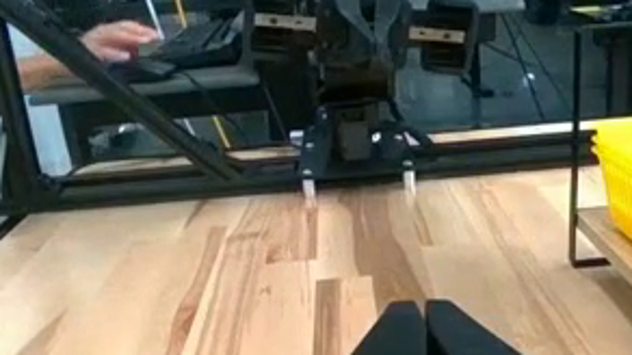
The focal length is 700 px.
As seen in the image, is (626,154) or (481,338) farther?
(626,154)

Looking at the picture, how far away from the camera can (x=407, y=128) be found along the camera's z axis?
0.783m

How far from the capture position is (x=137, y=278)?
0.598 meters

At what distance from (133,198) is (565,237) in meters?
0.459

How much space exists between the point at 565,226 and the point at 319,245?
21.9 centimetres

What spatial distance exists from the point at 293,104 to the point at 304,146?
331 mm

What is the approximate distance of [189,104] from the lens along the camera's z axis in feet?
3.758

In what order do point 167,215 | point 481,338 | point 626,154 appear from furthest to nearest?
point 167,215
point 626,154
point 481,338

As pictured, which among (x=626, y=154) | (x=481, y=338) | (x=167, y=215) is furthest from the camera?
(x=167, y=215)

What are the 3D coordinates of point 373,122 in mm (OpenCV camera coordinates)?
(62, -58, 744)

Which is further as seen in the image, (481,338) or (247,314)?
(247,314)

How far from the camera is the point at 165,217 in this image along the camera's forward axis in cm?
73.5

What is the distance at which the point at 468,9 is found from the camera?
591 mm

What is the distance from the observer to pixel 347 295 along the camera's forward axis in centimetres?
52.8

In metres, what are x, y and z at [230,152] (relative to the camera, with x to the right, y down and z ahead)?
(-0.110, -0.032, 0.932)

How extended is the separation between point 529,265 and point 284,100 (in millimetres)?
671

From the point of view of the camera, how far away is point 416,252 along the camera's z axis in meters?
0.589

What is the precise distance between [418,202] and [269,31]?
0.778 ft

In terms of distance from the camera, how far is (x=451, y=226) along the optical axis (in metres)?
0.633

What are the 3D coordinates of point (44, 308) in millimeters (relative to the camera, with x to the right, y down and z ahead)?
(-211, 103, 557)

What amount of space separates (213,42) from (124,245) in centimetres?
68.6

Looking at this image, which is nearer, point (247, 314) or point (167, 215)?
point (247, 314)

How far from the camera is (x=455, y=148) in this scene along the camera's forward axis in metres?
0.801
